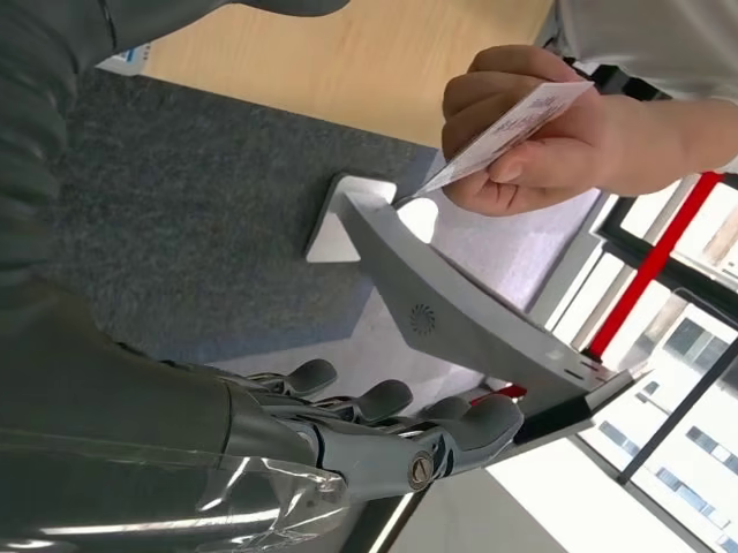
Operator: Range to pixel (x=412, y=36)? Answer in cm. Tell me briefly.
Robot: 53 centimeters.
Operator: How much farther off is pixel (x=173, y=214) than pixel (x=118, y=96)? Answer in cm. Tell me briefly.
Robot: Around 26 centimeters deeper.
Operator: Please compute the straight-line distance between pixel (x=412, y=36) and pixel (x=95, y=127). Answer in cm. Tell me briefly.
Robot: It's about 84 centimeters.
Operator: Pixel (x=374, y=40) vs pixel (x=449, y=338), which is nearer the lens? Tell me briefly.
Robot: Pixel (x=374, y=40), by the look of it.
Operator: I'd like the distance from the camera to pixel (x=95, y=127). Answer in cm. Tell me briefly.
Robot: Somewhere near 107 centimeters.
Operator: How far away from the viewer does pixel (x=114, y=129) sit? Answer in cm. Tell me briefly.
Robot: It's about 110 centimeters away.
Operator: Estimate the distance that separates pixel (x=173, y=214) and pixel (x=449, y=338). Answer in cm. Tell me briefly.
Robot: They're about 82 centimeters apart.
